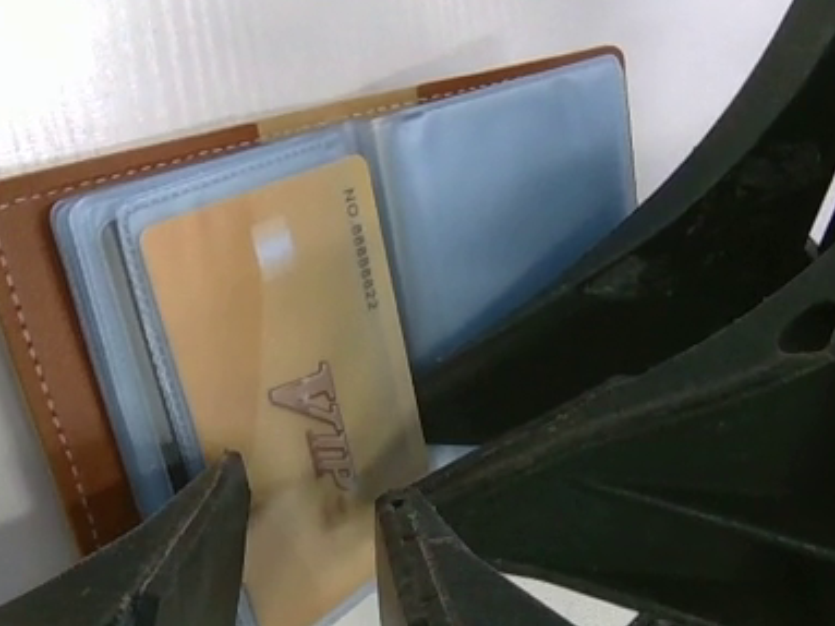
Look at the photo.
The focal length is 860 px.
At its longest, the tan-gold credit card at column 271, row 280 measures roughly 8.3 cm.
The image puts the tan-gold credit card at column 271, row 280 at a depth of 15.8 cm.
